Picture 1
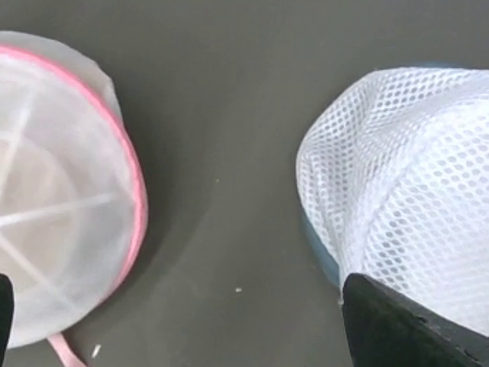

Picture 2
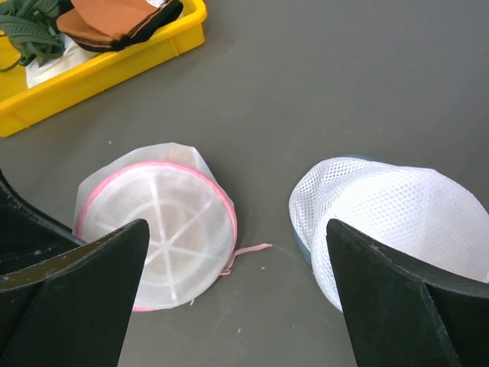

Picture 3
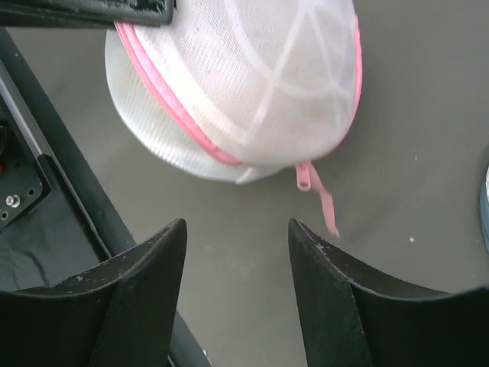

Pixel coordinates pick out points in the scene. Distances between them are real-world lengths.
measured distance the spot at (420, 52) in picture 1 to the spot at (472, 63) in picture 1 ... 31 millimetres.
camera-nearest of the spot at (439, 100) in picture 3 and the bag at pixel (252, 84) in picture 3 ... The bag at pixel (252, 84) in picture 3.
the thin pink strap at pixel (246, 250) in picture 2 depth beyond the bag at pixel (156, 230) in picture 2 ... 57 millimetres.
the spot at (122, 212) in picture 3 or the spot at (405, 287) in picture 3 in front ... The spot at (405, 287) in picture 3.
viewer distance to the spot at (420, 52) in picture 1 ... 354 millimetres.
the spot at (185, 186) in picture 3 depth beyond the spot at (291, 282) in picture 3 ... 39 millimetres.
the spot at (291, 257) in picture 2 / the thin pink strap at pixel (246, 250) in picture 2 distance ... 53 millimetres.
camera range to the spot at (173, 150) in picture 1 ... 344 millimetres.
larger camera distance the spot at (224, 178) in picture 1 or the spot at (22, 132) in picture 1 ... The spot at (224, 178) in picture 1.
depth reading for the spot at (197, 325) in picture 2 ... 334 millimetres.
